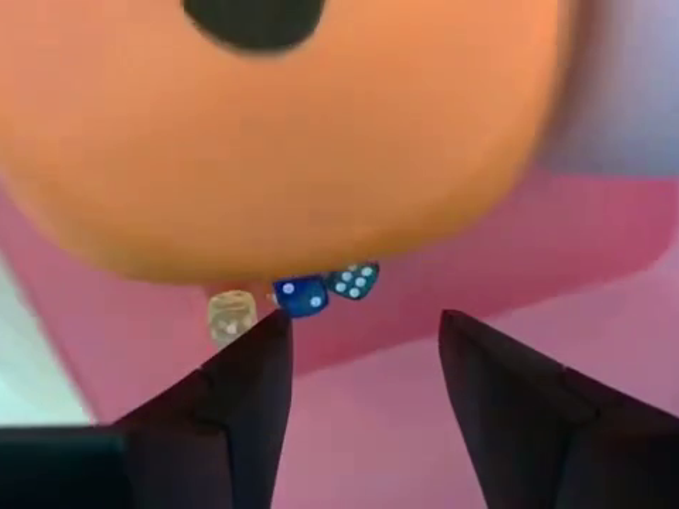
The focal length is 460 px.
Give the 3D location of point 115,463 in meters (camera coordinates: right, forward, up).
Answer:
(-0.017, 0.035, -0.016)

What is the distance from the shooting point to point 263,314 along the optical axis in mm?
147

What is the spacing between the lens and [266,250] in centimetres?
5.7

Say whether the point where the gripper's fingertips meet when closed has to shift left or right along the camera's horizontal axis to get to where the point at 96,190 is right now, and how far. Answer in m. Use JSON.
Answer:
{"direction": "left", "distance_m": 0.036}

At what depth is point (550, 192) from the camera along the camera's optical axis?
6.16 inches

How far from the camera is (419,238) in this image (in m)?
0.06

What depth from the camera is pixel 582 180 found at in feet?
0.51

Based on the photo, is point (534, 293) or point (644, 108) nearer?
point (644, 108)

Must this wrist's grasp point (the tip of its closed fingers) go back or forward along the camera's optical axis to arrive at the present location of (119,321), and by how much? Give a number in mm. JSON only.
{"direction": "forward", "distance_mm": 31}

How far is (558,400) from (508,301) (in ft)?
0.34

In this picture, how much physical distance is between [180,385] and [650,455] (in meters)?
0.06

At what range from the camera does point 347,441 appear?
6.84 inches

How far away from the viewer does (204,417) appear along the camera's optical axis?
0.193 ft

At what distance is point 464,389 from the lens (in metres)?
0.09

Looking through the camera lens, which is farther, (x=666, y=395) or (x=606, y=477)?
(x=666, y=395)

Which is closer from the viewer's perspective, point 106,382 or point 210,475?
point 210,475

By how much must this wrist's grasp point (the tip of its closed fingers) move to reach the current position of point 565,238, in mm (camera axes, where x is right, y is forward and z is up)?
(71, 53, 24)

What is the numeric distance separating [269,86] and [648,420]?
6.4 centimetres

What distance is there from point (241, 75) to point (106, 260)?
0.03 metres

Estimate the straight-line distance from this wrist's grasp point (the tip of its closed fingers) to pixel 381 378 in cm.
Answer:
6.5

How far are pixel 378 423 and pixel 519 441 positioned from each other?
107mm

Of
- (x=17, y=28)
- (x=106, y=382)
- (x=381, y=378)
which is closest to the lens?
(x=17, y=28)

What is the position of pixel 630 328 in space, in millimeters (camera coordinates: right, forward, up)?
(112, 178, -28)

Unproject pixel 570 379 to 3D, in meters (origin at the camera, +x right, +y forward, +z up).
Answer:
(0.036, 0.073, -0.020)

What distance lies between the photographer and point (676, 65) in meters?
0.06

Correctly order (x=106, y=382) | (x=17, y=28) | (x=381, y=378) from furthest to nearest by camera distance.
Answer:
(x=381, y=378), (x=106, y=382), (x=17, y=28)

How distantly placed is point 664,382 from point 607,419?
0.531 feet
